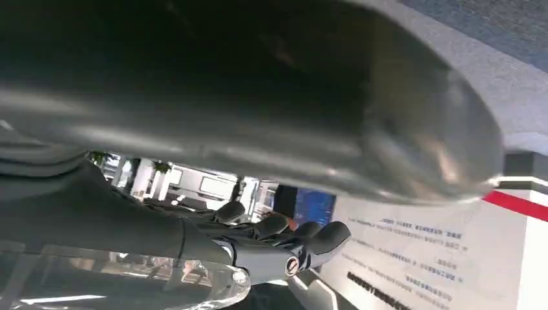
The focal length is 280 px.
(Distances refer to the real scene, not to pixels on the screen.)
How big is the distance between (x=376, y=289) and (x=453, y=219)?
143.3cm

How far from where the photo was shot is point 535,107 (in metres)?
1.69

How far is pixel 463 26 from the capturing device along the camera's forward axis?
1.21 meters

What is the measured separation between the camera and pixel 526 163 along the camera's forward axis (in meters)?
2.41

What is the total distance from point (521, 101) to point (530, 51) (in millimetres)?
555

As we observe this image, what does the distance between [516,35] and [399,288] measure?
9.825 feet

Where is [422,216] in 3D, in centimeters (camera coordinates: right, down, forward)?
(176.5, 71.3, 331.8)

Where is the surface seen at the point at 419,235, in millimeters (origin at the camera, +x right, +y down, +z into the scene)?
(1698, 917, 3247)

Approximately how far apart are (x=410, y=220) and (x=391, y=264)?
1.990 feet

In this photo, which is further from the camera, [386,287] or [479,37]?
[386,287]

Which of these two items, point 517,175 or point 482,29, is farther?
point 517,175

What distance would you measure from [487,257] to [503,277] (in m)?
0.19

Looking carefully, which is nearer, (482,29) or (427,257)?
(482,29)

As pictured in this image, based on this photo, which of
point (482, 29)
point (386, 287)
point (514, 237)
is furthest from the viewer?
point (386, 287)

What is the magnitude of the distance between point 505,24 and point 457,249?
235.5cm

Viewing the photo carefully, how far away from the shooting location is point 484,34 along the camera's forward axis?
1.22 m

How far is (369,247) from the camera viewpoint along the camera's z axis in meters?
4.05

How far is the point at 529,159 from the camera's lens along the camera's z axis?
239.2 cm

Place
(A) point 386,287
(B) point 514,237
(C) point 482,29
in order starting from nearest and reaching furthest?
(C) point 482,29 < (B) point 514,237 < (A) point 386,287

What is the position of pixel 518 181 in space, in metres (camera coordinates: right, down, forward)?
(2.156, 0.213, 2.443)

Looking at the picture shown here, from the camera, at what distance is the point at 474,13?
1.12 meters

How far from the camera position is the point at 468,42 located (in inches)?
50.80

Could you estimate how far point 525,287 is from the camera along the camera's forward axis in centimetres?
217.2
